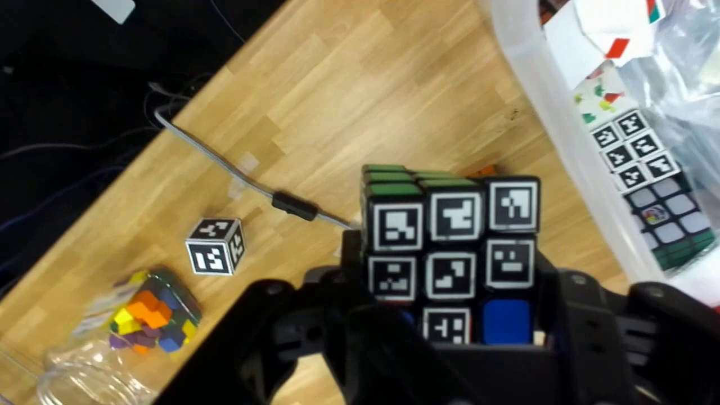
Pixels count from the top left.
Input: distance the spot at x=506, y=205 and the cube at pixel x=453, y=275
Output: Approximately 2.7 centimeters.
Input: How far is the cube at pixel x=453, y=275 from where the picture was taken?
Output: Approximately 12.8 centimeters.
Input: I want to know how far the spot at x=327, y=53 is from the camera.
Output: Approximately 45.4 centimeters.
